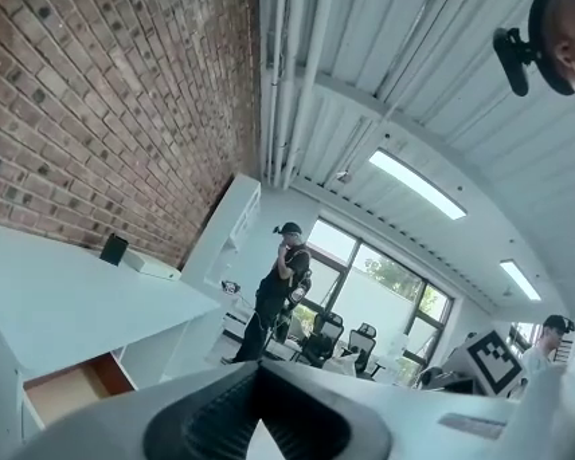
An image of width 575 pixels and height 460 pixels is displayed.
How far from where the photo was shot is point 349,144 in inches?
95.96

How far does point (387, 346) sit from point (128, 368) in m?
3.970

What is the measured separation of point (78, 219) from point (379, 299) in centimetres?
415.2

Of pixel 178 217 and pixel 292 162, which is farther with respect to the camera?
pixel 292 162

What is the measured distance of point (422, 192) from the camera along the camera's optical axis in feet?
6.463

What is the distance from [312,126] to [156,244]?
218.7 cm

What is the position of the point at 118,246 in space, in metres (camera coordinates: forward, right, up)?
(0.729, -0.754, -0.051)

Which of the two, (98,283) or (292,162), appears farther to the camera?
(292,162)

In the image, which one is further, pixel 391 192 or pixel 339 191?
pixel 339 191

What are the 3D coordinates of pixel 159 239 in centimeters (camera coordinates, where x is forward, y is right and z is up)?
(130.7, -93.1, -4.7)

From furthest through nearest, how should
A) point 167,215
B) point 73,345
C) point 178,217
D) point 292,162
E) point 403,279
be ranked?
point 403,279 → point 292,162 → point 178,217 → point 167,215 → point 73,345

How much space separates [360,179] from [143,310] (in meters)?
3.011

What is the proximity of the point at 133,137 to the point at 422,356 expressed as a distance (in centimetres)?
525.7

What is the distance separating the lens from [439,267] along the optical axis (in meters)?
3.506

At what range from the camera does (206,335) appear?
1631 millimetres

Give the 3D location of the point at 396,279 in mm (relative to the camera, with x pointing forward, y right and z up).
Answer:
(3687, 2118, -892)

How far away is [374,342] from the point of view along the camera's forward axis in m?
2.953

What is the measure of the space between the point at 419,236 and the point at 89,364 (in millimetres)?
4150

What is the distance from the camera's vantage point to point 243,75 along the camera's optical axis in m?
1.377

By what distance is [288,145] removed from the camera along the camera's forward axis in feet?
8.175

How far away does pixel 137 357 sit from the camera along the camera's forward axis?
786 millimetres

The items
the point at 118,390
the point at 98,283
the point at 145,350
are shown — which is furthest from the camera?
the point at 145,350

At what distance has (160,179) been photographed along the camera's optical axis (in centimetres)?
107.1
